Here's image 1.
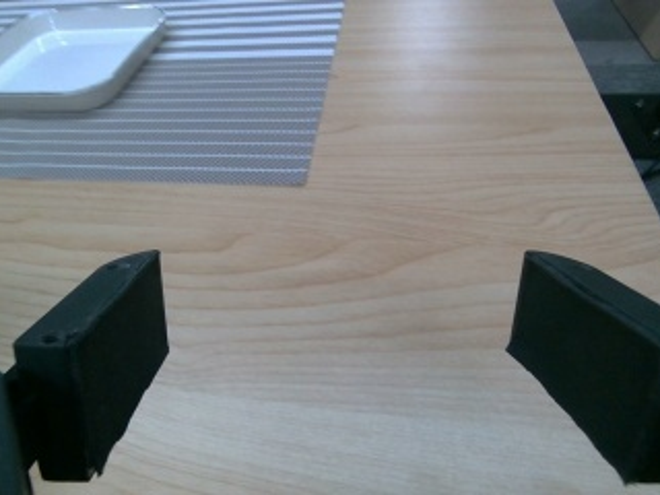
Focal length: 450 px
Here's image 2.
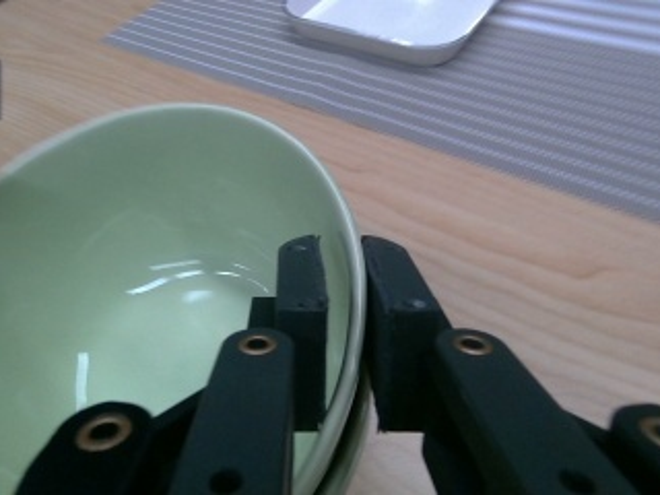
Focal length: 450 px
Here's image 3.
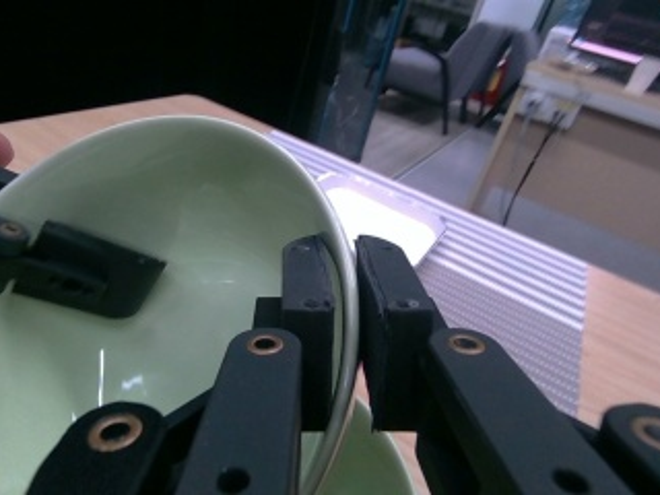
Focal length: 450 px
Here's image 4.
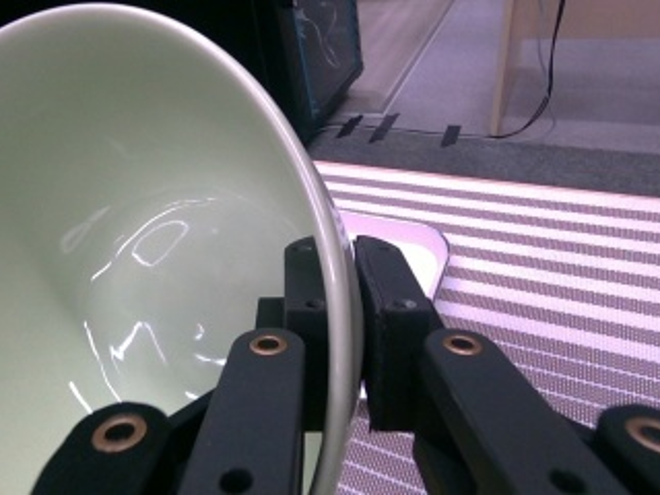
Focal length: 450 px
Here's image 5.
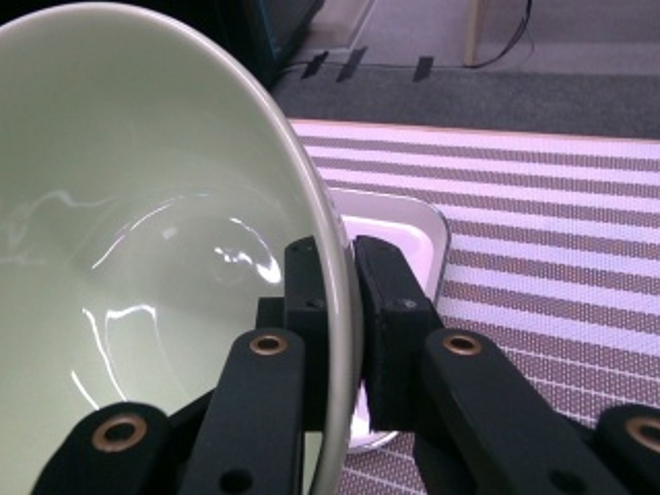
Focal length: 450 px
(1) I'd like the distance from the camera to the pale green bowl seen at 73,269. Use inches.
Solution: The distance between the lens and the pale green bowl seen at 73,269 is 6.6 inches.
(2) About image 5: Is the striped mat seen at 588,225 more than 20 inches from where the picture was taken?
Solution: no
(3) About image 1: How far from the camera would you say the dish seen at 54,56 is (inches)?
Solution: The dish seen at 54,56 lies at roughly 15.0 inches from the camera.
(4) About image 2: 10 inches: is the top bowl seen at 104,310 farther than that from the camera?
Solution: no
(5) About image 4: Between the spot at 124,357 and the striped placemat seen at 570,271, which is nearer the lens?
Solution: In the comparison between the striped placemat seen at 570,271 and the spot at 124,357, the closer to the camera is the spot at 124,357.
